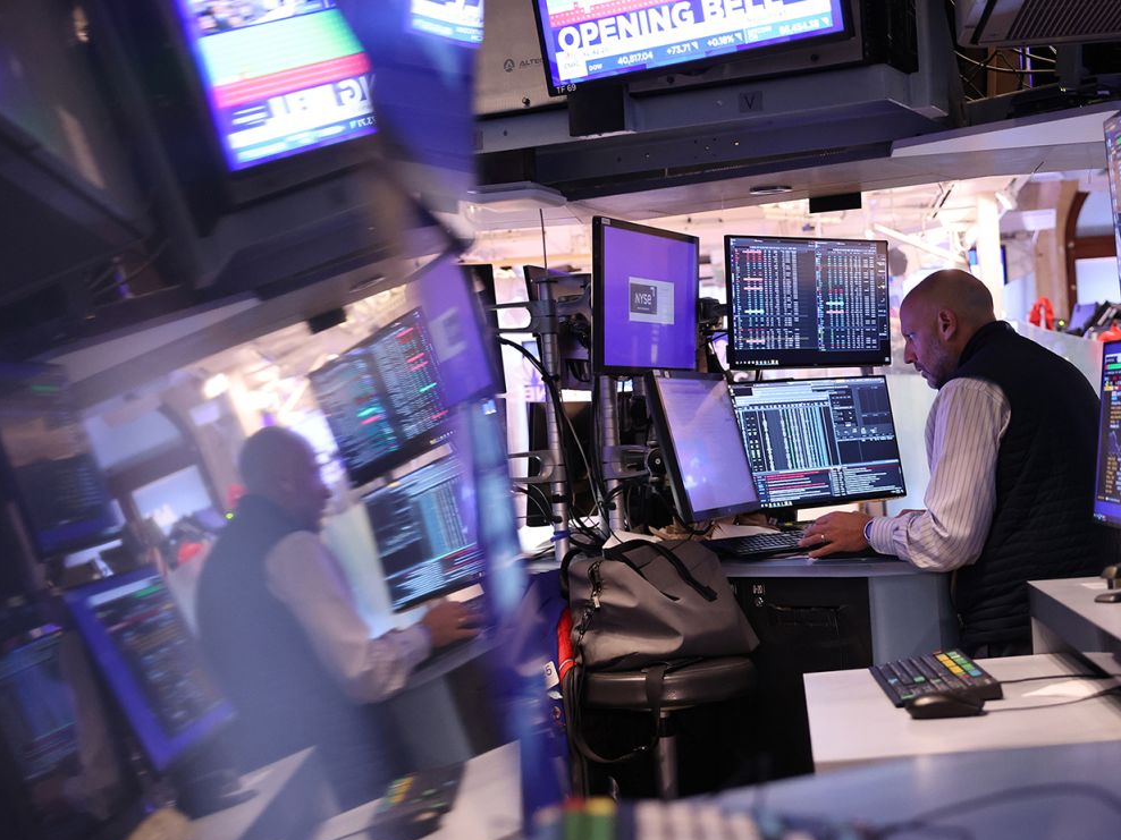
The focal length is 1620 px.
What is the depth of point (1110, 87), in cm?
370.9
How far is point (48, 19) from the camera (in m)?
1.463
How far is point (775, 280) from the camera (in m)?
3.918
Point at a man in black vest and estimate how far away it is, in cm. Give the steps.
Pixel: (988, 468)
Edges: (977, 279), (1003, 653)
Size in pixels = sqrt((1003 - 977)**2 + (653 - 279)**2) = 375 px
Physical size ~ 73.8 cm
Distance from the camera = focal length * physical size / size in pixels = 1620 * 73.8 / 375 = 318.8 cm
